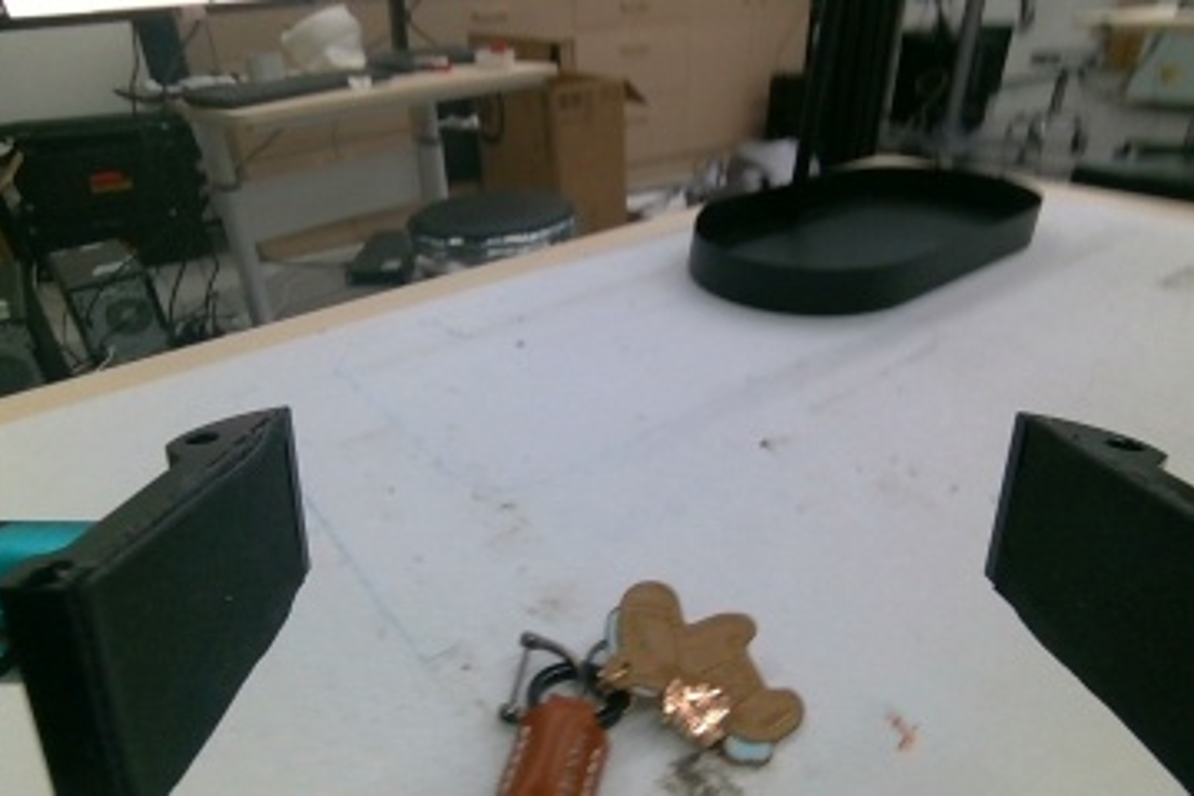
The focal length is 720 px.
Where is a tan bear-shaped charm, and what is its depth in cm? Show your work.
Position in the image: (678, 661)
Opposite edges: (610, 614), (796, 722)
Apparent size = sqrt((796 - 610)**2 + (722 - 614)**2) = 215 px
True size ~ 5.8 cm
Distance from the camera = focal length * true size / apparent size = 720 * 5.8 / 215 = 19.4 cm
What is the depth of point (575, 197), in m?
2.434
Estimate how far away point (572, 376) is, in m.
0.371
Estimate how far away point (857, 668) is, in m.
0.211
